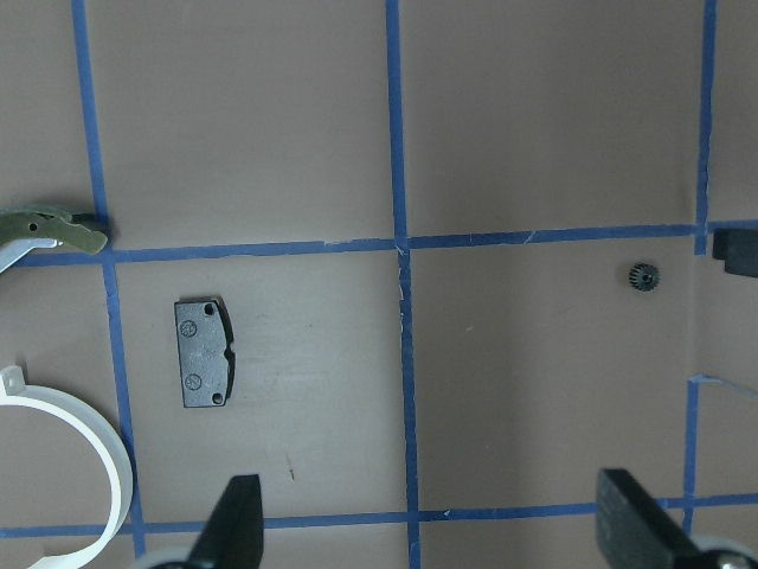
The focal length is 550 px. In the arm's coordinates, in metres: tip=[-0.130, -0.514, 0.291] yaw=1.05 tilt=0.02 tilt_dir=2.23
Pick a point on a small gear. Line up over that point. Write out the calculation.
Small gear: at (643, 275)
Going straight down, the gripper lands at: (397, 321)
Offset right in the picture ~ 0.201 m
Offset up in the picture ~ 0.035 m
Picture right, in the arm's axes = (cos(yaw), sin(yaw)) = (cos(1.05), sin(1.05)) = (0.498, 0.867)
Picture up, in the arm's axes = (-sin(yaw), cos(yaw)) = (-0.867, 0.498)
Move = offset right * picture right + offset up * picture up = 0.201 * (0.498, 0.867) + 0.035 * (-0.867, 0.498) = (0.070, 0.192) m
Goal = tip + move = (-0.130, -0.514) + (0.070, 0.192) = (-0.060, -0.322) m
Distance to move = sqrt(0.070**2 + 0.192**2) = 0.204 m
Lined up before moving (within 0.02 m)? 0.204 >= 0.02, so no
